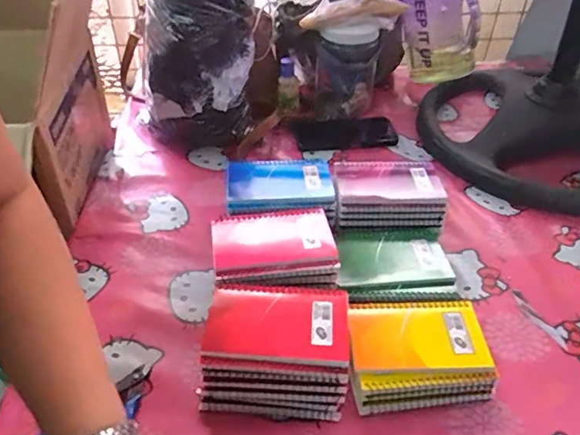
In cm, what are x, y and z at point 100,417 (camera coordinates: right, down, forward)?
(-13.8, 14.5, 39.0)

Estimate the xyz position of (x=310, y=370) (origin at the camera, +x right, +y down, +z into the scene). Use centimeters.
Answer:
(1.8, 13.2, 46.2)

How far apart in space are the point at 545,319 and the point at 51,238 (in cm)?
50.6

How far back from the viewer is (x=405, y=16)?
94.2cm

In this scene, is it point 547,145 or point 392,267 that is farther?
point 547,145

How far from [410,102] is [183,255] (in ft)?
1.829

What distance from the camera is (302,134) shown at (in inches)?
34.99

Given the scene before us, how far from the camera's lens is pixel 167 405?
50.7cm

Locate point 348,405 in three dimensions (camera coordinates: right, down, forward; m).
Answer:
(0.055, 0.176, 0.501)

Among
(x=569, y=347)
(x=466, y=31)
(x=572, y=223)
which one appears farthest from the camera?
(x=466, y=31)

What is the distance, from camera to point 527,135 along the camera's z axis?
85.2 cm

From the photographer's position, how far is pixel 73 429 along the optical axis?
38.3 centimetres

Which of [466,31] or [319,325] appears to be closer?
[319,325]

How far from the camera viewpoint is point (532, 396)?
20.22 inches

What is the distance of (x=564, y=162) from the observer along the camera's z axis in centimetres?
82.1

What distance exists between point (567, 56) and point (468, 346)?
838mm

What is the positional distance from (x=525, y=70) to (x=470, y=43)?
0.486 ft

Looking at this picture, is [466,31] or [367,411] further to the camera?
[466,31]

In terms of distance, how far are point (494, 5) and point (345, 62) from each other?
15.34 inches

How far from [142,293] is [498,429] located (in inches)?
15.54

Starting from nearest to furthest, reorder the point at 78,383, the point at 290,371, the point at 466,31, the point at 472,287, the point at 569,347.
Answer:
the point at 78,383 < the point at 290,371 < the point at 569,347 < the point at 472,287 < the point at 466,31

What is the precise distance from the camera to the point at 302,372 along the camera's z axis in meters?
0.462

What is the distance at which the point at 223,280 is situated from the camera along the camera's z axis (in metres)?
0.533
